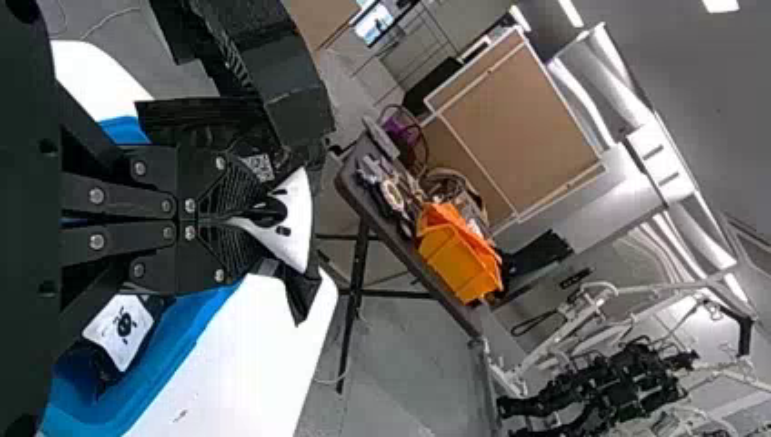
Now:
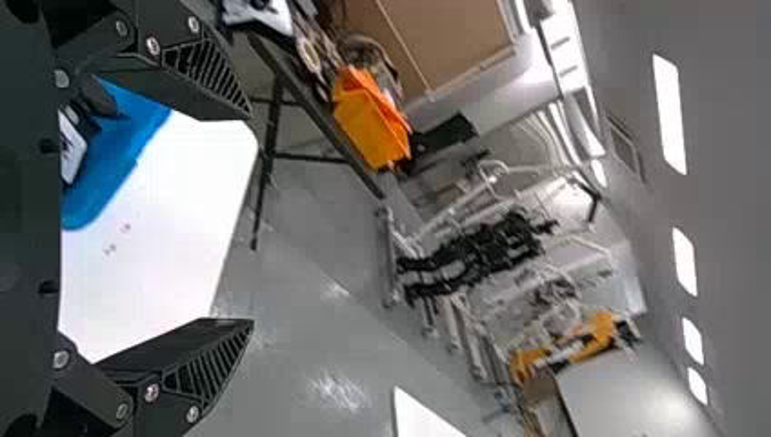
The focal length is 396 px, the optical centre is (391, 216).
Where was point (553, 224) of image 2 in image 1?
[691, 357]
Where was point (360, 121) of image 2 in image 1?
[447, 253]
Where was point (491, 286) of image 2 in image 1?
[619, 434]
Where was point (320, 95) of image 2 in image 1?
[405, 231]
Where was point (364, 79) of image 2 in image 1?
[448, 212]
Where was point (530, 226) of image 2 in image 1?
[660, 360]
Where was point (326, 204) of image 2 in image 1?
[416, 338]
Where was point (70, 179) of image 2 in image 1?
[123, 366]
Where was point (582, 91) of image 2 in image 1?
[691, 199]
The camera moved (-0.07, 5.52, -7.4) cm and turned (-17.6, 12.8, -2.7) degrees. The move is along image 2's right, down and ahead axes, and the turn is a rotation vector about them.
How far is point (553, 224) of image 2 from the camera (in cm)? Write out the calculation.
In image 1: (691, 357)
Lens distortion: small
Corrected for the turn = (691, 357) rotated by (17.6, -12.8, 2.7) degrees = (555, 230)
Disparity in y = 230 - 224 = 6 px, too small to triangulate
Depth by eye ≈ 300.6 cm
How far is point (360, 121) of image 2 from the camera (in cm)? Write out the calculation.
In image 1: (447, 253)
Lens distortion: small
Corrected for the turn = (447, 253) rotated by (17.6, -12.8, 2.7) degrees = (359, 130)
Disparity in y = 130 - 121 = 9 px, too small to triangulate
Depth by eye ≈ 142.7 cm
